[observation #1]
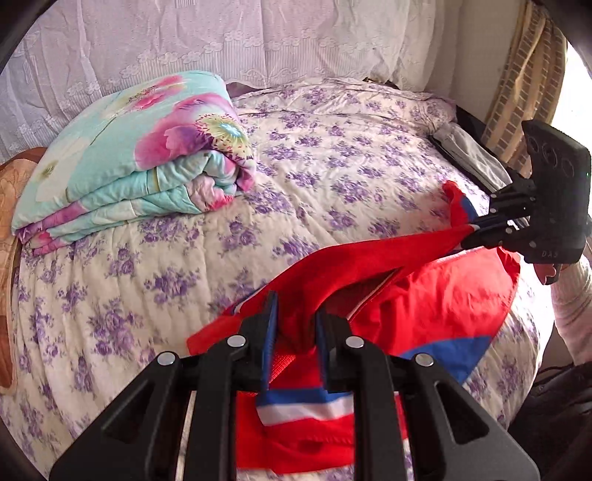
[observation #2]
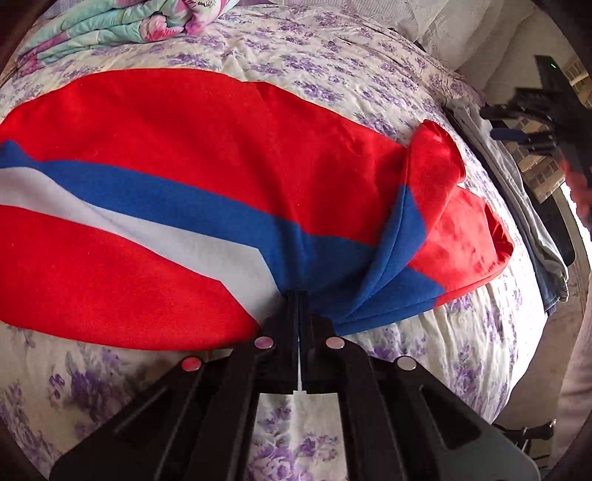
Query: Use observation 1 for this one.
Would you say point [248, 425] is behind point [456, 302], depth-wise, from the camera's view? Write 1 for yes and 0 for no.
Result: 0
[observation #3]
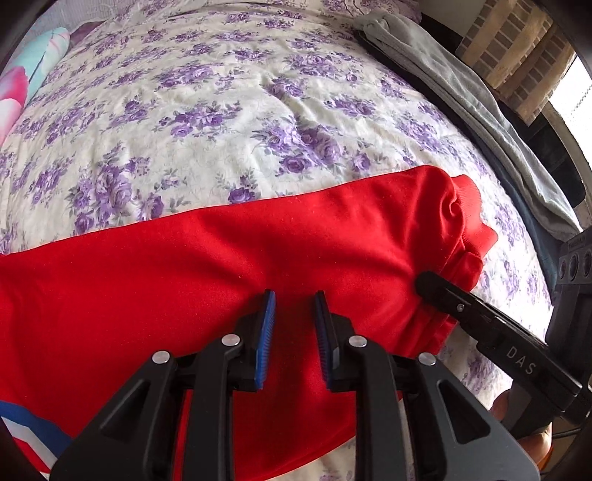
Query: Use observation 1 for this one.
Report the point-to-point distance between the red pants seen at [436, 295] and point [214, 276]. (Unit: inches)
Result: Straight line: 11.3 inches.
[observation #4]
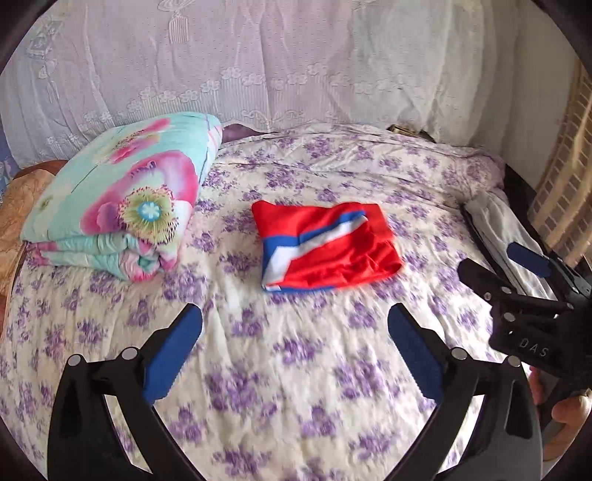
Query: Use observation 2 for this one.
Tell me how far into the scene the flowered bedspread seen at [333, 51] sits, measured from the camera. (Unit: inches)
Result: Somewhere near 15.2 inches.
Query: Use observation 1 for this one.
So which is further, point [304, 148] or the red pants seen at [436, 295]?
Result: That's point [304, 148].
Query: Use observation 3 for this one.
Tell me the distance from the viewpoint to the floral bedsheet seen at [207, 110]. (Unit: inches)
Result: 6.1 inches, roughly.
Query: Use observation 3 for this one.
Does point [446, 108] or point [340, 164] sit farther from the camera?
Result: Point [446, 108] is further.
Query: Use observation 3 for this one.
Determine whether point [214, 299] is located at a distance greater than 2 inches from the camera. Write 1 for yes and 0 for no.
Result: 1
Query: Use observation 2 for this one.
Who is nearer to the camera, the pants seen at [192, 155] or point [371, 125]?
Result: The pants seen at [192, 155] sits closer.
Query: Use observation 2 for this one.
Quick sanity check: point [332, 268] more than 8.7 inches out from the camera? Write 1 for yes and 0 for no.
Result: 0
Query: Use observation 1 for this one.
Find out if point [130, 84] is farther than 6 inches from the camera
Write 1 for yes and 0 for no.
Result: 1
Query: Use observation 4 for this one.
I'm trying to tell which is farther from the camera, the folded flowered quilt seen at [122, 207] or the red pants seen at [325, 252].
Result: The red pants, it's more distant.
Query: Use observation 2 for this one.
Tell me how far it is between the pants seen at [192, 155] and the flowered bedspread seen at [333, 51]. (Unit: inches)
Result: Around 20.3 inches.
